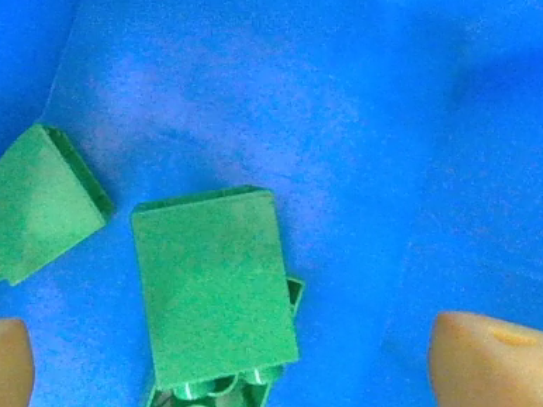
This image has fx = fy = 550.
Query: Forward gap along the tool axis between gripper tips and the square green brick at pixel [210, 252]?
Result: around 2.6 cm
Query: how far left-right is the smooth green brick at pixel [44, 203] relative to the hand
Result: 4.6 cm to the left
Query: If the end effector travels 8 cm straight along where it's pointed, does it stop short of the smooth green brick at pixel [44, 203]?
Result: no
